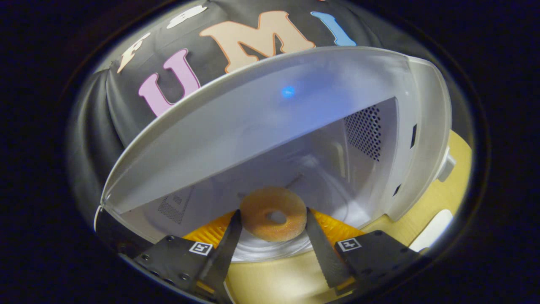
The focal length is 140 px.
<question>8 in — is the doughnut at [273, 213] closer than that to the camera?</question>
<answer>Yes</answer>
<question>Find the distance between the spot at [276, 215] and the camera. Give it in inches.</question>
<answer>4.7 in</answer>
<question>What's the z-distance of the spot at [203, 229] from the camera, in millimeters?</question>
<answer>87 mm</answer>
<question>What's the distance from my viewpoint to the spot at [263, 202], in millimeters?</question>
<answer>125 mm</answer>
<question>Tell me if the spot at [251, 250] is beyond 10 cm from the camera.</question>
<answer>Yes</answer>
